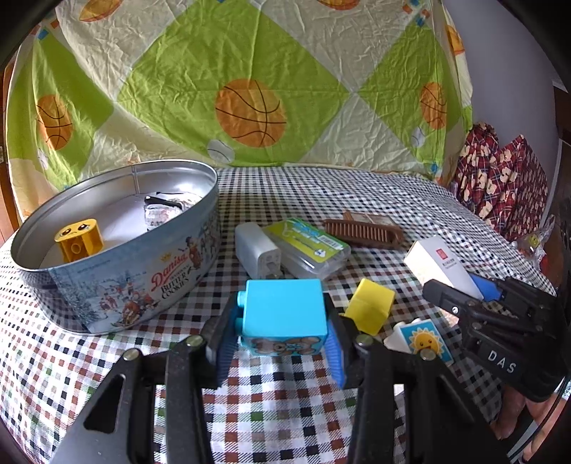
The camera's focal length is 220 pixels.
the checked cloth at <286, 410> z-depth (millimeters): 94
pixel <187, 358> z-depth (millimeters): 63
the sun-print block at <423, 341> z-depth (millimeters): 102
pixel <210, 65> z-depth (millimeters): 313
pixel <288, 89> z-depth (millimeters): 381
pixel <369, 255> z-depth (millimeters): 228
